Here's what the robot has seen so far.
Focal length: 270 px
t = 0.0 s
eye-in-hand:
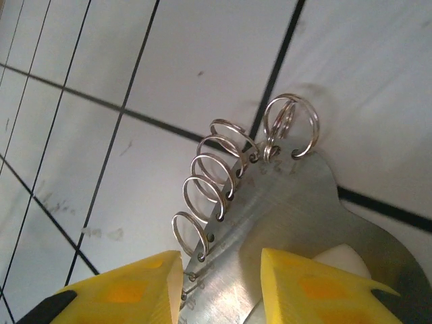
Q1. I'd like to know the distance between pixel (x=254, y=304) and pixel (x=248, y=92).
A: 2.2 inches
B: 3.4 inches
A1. B

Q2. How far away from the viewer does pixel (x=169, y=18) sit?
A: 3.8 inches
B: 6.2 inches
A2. B

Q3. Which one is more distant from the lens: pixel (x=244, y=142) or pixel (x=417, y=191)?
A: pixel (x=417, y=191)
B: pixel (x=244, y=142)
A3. B

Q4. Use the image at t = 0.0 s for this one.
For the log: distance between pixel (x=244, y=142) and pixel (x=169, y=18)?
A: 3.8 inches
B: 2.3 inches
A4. A

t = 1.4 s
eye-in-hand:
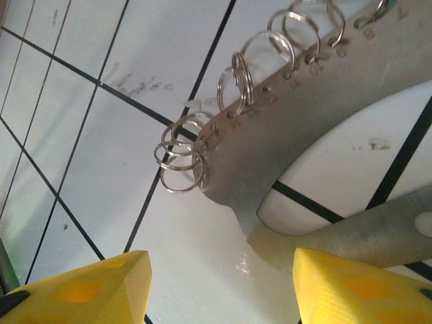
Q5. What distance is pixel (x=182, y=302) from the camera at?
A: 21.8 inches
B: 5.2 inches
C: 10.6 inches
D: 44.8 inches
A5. B

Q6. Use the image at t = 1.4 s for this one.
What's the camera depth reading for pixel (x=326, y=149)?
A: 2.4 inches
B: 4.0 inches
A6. B

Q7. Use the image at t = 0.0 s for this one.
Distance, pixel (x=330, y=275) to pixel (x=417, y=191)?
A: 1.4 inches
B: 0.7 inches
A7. A

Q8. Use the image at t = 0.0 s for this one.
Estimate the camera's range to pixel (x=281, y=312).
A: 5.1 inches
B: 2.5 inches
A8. B

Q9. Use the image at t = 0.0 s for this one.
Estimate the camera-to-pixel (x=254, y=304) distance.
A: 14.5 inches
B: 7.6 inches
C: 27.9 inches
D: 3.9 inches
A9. D

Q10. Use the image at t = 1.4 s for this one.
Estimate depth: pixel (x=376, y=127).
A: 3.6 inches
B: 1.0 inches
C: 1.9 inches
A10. A

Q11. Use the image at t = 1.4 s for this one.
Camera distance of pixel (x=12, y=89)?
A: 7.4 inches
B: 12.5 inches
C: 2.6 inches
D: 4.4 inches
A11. B

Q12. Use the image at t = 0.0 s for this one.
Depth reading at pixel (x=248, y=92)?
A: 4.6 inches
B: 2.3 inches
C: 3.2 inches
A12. A

